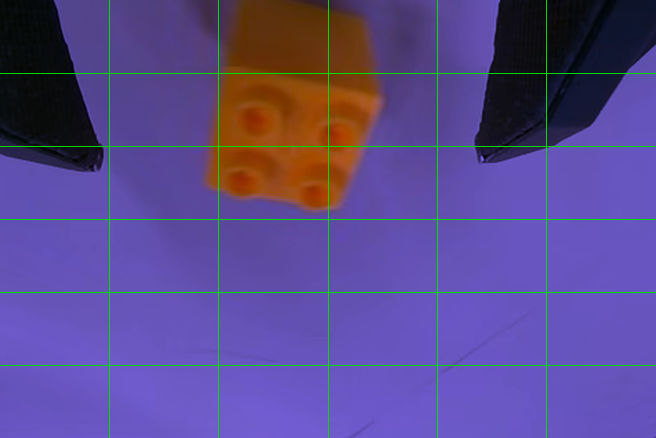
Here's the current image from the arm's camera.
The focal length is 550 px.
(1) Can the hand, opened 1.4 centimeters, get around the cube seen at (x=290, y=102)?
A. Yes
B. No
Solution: B. No
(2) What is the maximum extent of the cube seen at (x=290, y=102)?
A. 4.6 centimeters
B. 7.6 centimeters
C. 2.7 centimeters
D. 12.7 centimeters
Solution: A. 4.6 centimeters
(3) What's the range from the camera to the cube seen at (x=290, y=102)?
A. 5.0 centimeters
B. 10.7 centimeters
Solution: B. 10.7 centimeters
